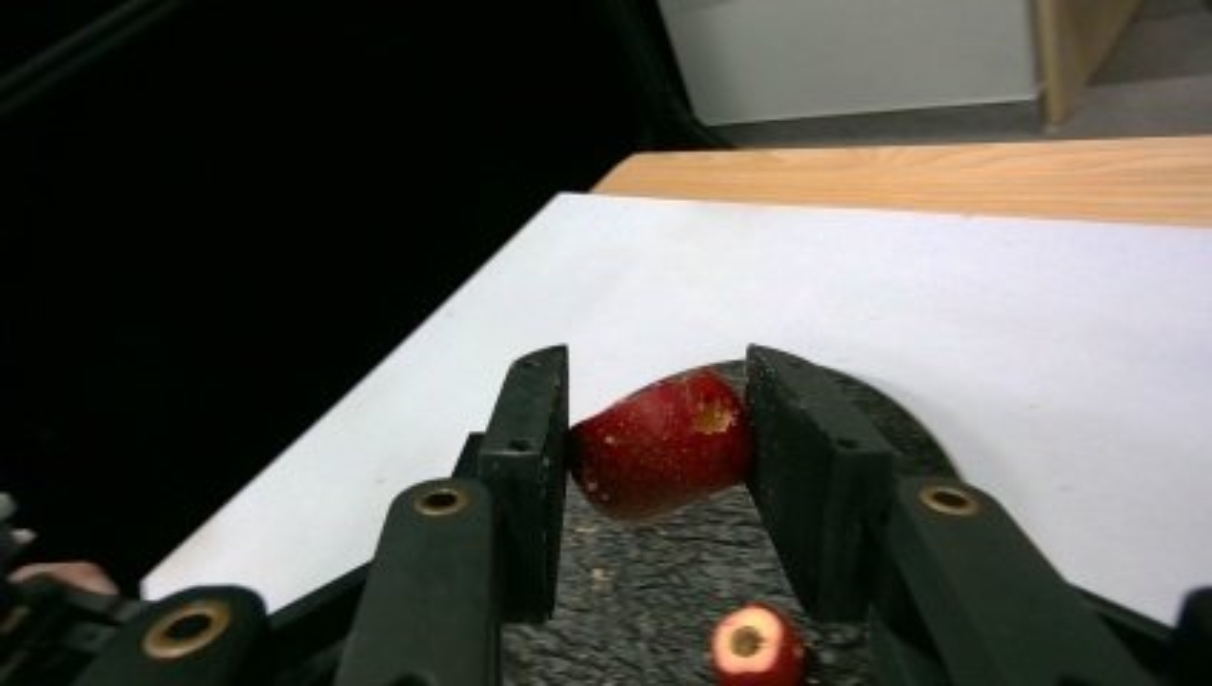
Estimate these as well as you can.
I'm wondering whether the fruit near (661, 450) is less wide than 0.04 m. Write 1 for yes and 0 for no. 1
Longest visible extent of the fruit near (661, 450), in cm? It's 2.8 cm long.
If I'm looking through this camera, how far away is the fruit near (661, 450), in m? It's roughly 0.093 m from the lens.
